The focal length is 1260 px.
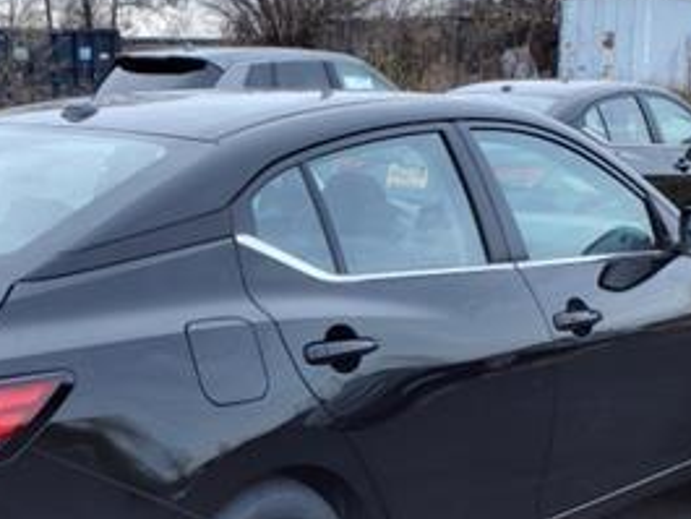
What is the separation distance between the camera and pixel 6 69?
27.5 metres

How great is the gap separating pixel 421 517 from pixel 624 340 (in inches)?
41.5

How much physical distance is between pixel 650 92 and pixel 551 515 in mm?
8014

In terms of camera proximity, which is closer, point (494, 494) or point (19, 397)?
point (19, 397)

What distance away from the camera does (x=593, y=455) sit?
13.0 feet

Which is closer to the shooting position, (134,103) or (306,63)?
(134,103)

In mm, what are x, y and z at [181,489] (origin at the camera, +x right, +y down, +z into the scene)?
(-345, 485, 2631)

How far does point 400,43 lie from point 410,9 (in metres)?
1.07

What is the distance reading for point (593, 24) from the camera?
38065mm

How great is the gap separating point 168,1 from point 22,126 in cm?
4770

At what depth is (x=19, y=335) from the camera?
2.47 meters

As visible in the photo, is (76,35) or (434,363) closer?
(434,363)

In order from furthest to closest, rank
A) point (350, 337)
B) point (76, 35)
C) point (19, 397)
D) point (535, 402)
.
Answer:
point (76, 35) → point (535, 402) → point (350, 337) → point (19, 397)

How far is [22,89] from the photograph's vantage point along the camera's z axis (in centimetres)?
2620

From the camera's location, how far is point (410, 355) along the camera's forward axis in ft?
10.6

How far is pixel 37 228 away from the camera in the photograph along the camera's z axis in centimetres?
286

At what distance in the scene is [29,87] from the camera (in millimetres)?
27299

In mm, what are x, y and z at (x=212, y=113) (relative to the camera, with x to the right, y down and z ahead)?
(-367, -401, 3486)

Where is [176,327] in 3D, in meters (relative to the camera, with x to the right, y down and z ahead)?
(-0.37, 0.15, 2.72)

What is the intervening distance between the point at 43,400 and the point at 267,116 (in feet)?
4.10

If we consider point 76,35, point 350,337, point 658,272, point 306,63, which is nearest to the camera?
point 350,337

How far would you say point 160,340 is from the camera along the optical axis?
105 inches

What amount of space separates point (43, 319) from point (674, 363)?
2437 mm
